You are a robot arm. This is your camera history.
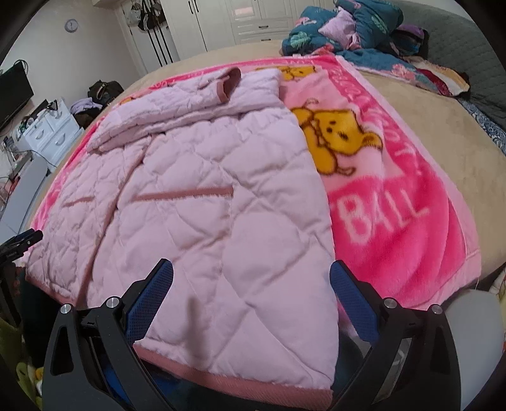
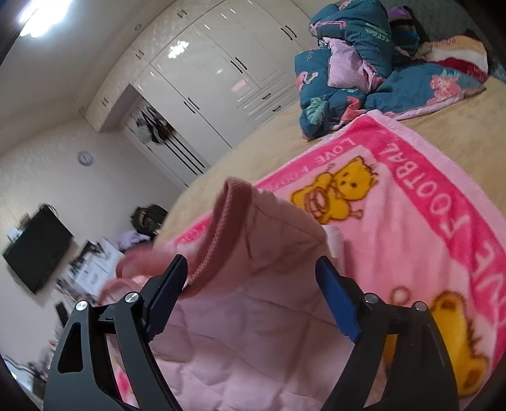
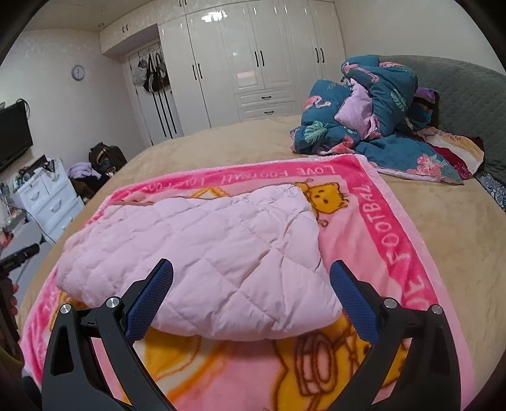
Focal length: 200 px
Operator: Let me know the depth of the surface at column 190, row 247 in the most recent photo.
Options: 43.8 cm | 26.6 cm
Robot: 26.6 cm
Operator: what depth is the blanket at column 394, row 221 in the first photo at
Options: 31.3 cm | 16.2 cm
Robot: 16.2 cm
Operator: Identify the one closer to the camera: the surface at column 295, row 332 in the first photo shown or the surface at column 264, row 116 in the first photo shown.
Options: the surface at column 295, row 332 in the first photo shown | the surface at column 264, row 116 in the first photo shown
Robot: the surface at column 295, row 332 in the first photo shown
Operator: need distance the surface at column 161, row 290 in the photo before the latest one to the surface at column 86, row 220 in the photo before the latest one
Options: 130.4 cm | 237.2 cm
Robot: 237.2 cm
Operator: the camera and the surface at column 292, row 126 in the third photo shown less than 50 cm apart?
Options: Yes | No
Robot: No
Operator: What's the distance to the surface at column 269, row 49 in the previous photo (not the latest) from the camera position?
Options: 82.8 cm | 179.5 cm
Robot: 179.5 cm
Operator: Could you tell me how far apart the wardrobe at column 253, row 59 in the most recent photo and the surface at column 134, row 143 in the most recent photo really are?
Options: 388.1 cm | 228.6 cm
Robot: 228.6 cm
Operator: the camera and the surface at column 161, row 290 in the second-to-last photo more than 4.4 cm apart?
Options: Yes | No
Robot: Yes
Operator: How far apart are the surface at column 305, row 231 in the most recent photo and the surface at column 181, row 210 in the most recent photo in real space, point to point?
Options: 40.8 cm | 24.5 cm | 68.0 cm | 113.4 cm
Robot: 24.5 cm
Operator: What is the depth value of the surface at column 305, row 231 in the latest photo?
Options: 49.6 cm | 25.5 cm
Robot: 25.5 cm
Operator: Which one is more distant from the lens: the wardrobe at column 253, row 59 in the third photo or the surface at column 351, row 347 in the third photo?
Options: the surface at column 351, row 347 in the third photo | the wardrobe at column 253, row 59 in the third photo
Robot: the wardrobe at column 253, row 59 in the third photo
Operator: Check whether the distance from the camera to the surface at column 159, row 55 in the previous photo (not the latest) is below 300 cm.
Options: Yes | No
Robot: Yes
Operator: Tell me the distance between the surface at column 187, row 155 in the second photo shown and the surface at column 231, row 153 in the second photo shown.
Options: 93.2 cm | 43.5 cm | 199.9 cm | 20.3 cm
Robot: 199.9 cm
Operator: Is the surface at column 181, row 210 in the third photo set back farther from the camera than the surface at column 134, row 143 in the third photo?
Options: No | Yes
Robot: No
